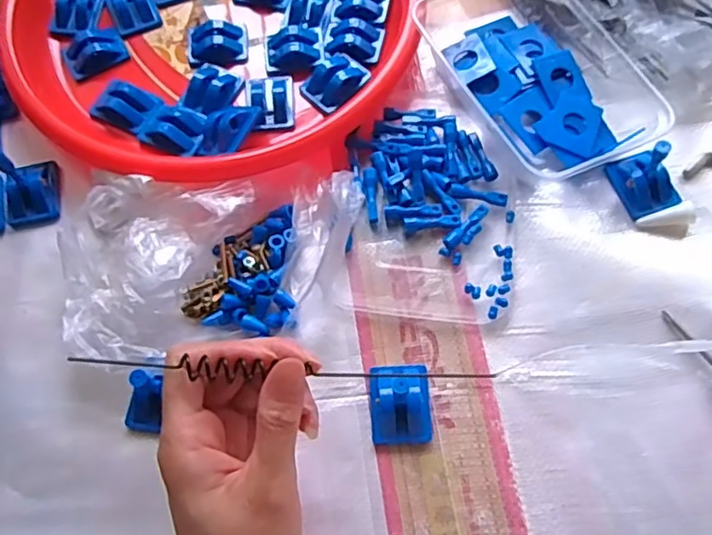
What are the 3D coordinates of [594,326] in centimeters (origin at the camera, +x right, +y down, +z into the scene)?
(14.5, 3.6, 38.4)

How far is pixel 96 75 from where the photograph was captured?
47.2cm

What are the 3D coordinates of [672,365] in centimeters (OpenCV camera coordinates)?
(18.8, 5.8, 37.5)

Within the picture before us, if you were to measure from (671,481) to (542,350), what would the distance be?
9.8cm

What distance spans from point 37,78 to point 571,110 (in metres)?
0.370

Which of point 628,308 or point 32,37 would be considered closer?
point 628,308

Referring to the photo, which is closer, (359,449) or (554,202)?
(359,449)

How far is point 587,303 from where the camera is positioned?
38.9 centimetres

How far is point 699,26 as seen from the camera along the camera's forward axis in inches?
16.96

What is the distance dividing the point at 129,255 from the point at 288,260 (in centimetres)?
9.5

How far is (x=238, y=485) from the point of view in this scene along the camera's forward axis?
271 millimetres

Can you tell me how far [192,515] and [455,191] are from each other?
0.253 meters

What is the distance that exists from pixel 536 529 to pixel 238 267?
22.8 centimetres

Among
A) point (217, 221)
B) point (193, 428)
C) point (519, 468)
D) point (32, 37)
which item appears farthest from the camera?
point (32, 37)

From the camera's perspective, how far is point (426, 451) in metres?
0.359

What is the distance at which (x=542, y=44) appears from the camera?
0.460m

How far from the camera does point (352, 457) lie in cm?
35.9

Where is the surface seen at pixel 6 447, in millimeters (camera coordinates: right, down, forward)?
(-201, 104, 364)

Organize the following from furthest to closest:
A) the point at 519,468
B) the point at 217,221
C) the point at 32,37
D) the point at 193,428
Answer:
the point at 32,37 → the point at 217,221 → the point at 519,468 → the point at 193,428

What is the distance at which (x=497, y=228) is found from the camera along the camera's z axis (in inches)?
16.21

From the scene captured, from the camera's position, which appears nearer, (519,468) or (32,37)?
(519,468)

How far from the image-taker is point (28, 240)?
420 mm

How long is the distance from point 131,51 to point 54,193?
128mm
